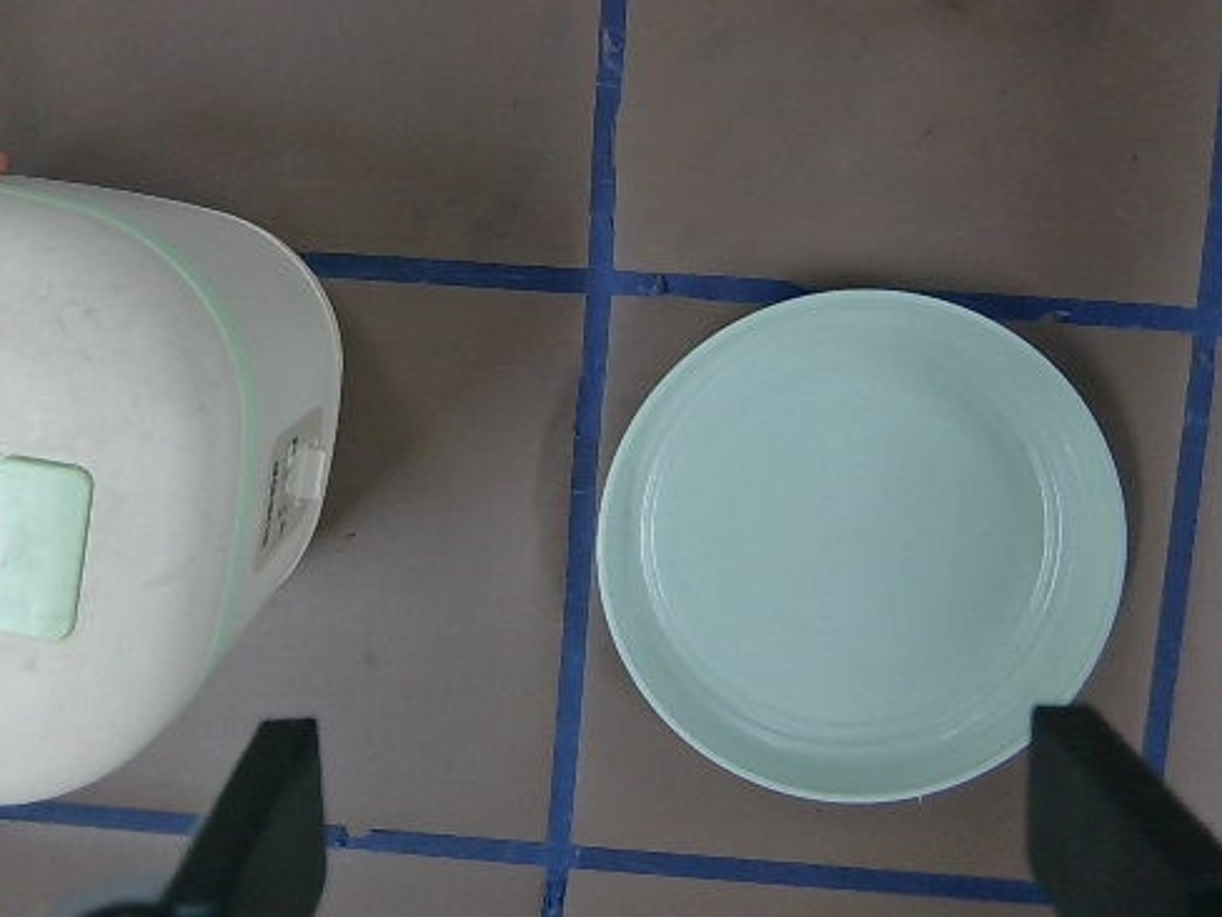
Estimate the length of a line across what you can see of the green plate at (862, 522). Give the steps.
Real span ~ 20.1 cm
Edge pixels: (676, 729), (1045, 361)
Span in the image = sqrt((1045 - 676)**2 + (729 - 361)**2) = 521 px
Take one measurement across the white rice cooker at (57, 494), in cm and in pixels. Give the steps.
Real span ~ 16.1 cm
Edge pixels: (57, 184), (57, 792)
Span in the image = 792 - 184 = 608 px
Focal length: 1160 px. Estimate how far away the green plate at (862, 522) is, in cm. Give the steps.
Depth = focal length * real span / span in the image = 1160 * 20.1 / 521 = 44.8 cm
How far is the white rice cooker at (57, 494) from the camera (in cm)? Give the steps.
Depth = focal length * real span / span in the image = 1160 * 16.1 / 608 = 30.7 cm
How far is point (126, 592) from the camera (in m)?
0.290
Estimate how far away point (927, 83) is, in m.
0.449
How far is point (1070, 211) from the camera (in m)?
0.452
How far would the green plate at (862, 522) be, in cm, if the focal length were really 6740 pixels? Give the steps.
Depth = focal length * real span / span in the image = 6740 * 20.1 / 521 = 260.0 cm
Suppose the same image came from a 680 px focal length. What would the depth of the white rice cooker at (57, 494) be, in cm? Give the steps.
Depth = focal length * real span / span in the image = 680 * 16.1 / 608 = 18.0 cm
